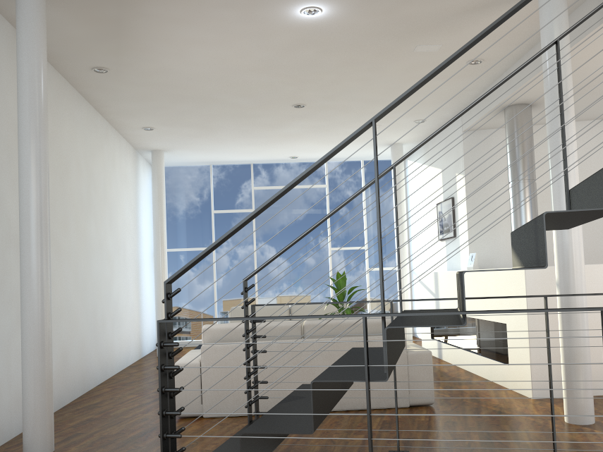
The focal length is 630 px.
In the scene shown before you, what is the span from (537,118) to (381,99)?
1.44 metres

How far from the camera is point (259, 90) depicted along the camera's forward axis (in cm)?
523

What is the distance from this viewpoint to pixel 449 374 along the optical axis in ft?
16.7

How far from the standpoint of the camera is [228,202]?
8407mm

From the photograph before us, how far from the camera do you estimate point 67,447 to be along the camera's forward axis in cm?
323

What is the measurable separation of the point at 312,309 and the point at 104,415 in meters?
2.96

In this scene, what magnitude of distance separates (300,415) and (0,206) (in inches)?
87.2

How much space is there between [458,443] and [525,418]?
0.67 m

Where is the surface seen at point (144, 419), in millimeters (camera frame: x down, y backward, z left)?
(1194, -3815, 968)

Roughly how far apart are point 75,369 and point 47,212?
187 cm

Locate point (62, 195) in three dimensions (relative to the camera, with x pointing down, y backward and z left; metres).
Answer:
(-0.22, -4.55, 1.74)

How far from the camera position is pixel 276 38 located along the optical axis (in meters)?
4.13

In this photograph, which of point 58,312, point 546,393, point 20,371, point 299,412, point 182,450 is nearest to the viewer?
point 182,450

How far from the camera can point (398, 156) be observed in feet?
24.7

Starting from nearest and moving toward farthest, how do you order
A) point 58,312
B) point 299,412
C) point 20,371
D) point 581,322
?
point 299,412, point 581,322, point 20,371, point 58,312

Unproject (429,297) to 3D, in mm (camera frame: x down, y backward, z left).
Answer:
(727, -6355, -1301)

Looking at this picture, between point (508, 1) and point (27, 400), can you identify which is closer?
point (27, 400)

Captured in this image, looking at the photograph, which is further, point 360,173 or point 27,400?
point 360,173

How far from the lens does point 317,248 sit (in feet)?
27.7

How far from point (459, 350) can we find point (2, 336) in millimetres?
3659

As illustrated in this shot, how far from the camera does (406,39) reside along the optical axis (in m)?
4.24

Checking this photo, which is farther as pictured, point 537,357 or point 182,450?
point 537,357

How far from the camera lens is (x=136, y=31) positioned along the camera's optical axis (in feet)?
12.9
